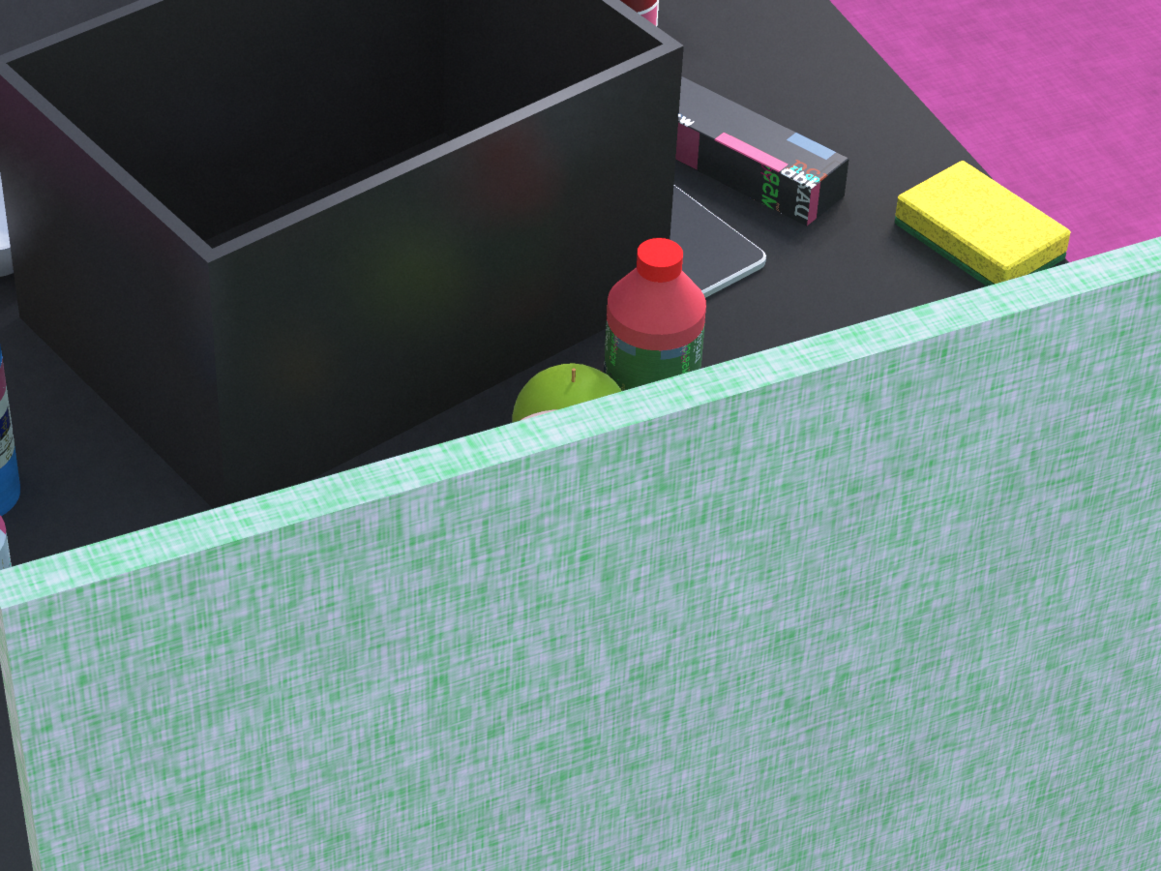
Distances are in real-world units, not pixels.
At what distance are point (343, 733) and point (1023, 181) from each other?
8.332ft

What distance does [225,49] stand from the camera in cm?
195.4

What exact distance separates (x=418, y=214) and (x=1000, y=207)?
1.641 feet

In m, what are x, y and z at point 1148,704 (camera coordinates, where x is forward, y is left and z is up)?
(1.461, -0.297, -0.140)

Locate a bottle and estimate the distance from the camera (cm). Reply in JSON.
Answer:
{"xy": [654, 319], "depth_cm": 184.1}

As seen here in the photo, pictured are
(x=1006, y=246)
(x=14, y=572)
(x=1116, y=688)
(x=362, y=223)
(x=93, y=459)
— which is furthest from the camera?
(x=1006, y=246)

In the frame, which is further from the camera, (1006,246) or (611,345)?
(1006,246)

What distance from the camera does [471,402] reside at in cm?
193.2

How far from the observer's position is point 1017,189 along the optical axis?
3.588 m

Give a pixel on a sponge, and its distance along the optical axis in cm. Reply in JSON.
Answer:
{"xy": [981, 225], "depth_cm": 205.3}

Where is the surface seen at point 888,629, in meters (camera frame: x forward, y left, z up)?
(1.317, -0.145, -0.091)

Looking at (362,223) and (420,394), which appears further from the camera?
(420,394)

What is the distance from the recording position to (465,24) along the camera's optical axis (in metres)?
2.062

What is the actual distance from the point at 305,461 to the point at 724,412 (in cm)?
73.1

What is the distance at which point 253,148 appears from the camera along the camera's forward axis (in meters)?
2.027

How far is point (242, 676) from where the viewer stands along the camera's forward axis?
3.746ft

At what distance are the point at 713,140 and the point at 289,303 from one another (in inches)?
18.40

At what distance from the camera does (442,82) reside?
2.120m

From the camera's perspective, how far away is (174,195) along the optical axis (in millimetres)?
2001
